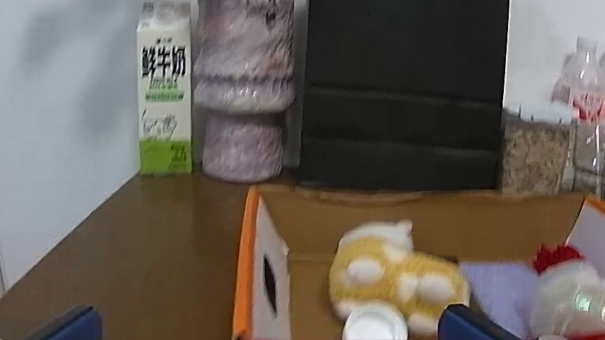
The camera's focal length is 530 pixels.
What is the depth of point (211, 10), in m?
0.632
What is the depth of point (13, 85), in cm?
81.9
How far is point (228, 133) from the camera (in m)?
0.682
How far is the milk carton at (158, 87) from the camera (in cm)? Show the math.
True span ~ 7.0 cm
Edges: (139, 87), (190, 87)
Span in pixels = 190 - 139 = 51 px
Depth = focal length * true span / span in pixels = 530 * 7.0 / 51 = 72.7 cm
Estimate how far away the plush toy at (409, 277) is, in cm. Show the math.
True span ~ 9.8 cm
Edges: (333, 262), (468, 289)
Span in pixels = sqrt((468 - 333)**2 + (289 - 262)**2) = 138 px
Depth = focal length * true span / span in pixels = 530 * 9.8 / 138 = 37.6 cm
